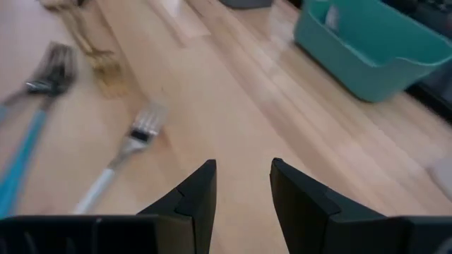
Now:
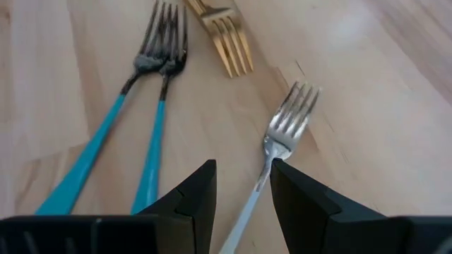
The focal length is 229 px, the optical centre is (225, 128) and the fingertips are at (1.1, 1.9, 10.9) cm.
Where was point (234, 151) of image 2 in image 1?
[99, 147]
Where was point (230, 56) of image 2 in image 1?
[109, 85]
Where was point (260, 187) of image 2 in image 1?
[115, 167]
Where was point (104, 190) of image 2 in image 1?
out of view
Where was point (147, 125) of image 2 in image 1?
[25, 129]
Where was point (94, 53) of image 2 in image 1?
out of view
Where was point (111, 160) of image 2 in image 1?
out of view
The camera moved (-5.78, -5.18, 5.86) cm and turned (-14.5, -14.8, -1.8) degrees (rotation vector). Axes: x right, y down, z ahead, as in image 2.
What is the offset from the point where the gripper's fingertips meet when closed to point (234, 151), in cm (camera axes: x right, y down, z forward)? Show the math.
Same point in image 1: (99, 147)
Lens distortion: small
Corrected for the turn = (99, 147) rotated by (14.5, 14.8, 1.8) degrees = (167, 87)
Shift in x = 167 - 234 = -67 px
Pixels from centre = 167 - 225 = -58 px
Depth = (focal length * move right - pixels from centre * move ahead) / shift = (229 * (-5.78) - (-58) * 5.86) / (-67) = (-1323.62 - (-339.88)) / (-67) = -983.74 / (-67) = 14.7 cm
Right of the camera = (x - centre x) * depth / focal length = (234 - 225) * 14.7 / 229 = 0.6 cm
Down from the camera = (y - centre y) * depth / focal length = (151 - 128) * 14.7 / 229 = 1.5 cm
From the fingertips = (right, down, depth) - fingertips = (0.6, 1.5, 14.7) - (1.1, 1.9, 10.9) = (-0.5, -0.4, 3.8) cm
Between the fingers? no
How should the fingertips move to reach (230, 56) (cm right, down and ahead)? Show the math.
Same point in image 1: (109, 85)
Lens distortion: small
Corrected for the turn = (109, 85) rotated by (14.5, 14.8, 1.8) degrees = (172, 25)
Shift in x = 172 - 230 = -58 px
Pixels from centre = 172 - 225 = -53 px
Depth = (focal length * move right - pixels from centre * move ahead) / shift = (229 * (-5.78) - (-53) * 5.86) / (-58) = (-1323.62 - (-310.58)) / (-58) = -1013.04 / (-58) = 17.5 cm
Right of the camera = (x - centre x) * depth / focal length = (230 - 225) * 17.5 / 229 = 0.4 cm
Down from the camera = (y - centre y) * depth / focal length = (56 - 128) * 17.5 / 229 = -5.5 cm
From the fingertips = (right, down, depth) - fingertips = (0.4, -5.5, 17.5) - (1.1, 1.9, 10.9) = (-0.7, -7.4, 6.6) cm
Between the fingers? no
